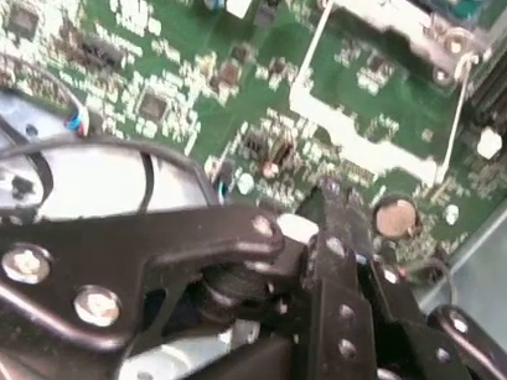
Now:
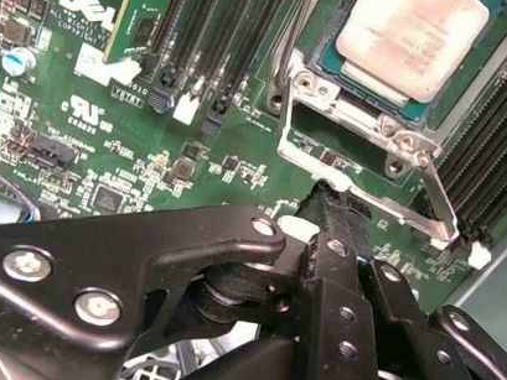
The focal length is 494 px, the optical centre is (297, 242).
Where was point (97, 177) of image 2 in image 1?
[143, 81]
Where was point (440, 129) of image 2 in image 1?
[492, 30]
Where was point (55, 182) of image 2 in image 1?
[101, 86]
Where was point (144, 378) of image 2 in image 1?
hidden
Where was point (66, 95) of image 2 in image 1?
out of view
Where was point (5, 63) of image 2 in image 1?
out of view
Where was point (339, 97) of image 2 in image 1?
out of view
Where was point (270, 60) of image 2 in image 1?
out of view
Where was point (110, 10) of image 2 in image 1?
out of view
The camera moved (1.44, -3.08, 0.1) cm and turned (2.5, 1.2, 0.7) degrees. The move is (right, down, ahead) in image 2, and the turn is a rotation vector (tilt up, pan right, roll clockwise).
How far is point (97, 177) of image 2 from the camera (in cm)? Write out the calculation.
In image 1: (143, 81)
Lens distortion: small
With the camera's turn undone = (143, 81) rotated by (-2.5, -1.2, -0.7) degrees = (132, 105)
Parallax in y = 105 - 177 = -72 px
Pixels from centre = 105 - 242 = -137 px
Depth = (focal length * move down - pixels from centre * move ahead) / parallax = (494 * (-3.08) - (-137) * 0.1) / (-72) = (-1521.52 - (-13.7)) / (-72) = -1507.82 / (-72) = 20.9 cm
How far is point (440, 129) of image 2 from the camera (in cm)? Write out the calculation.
In image 1: (492, 30)
Lens distortion: small
With the camera's turn undone = (492, 30) rotated by (-2.5, -1.2, -0.7) degrees = (474, 54)
Parallax in y = 54 - 129 = -75 px
Pixels from centre = 54 - 242 = -188 px
Depth = (focal length * move down - pixels from centre * move ahead) / parallax = (494 * (-3.08) - (-188) * 0.1) / (-75) = (-1521.52 - (-18.8)) / (-75) = -1502.72 / (-75) = 20.0 cm
